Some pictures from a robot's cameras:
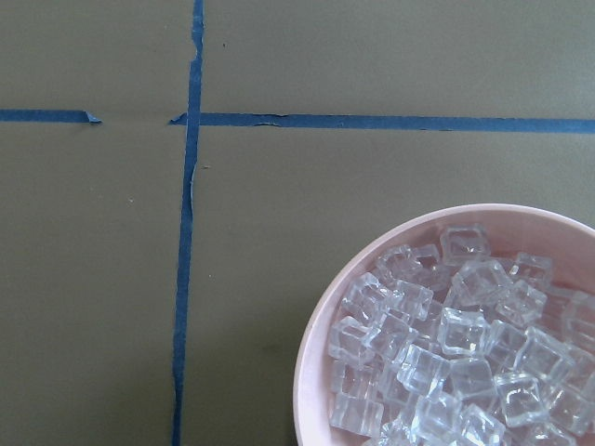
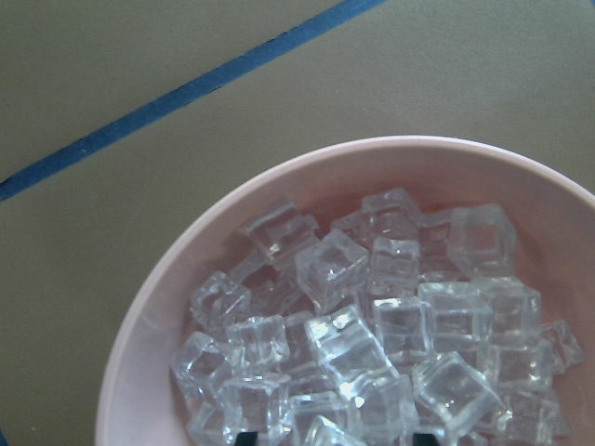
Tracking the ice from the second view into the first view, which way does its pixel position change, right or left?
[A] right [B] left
[A] right
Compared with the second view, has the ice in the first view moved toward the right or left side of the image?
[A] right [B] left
[A] right
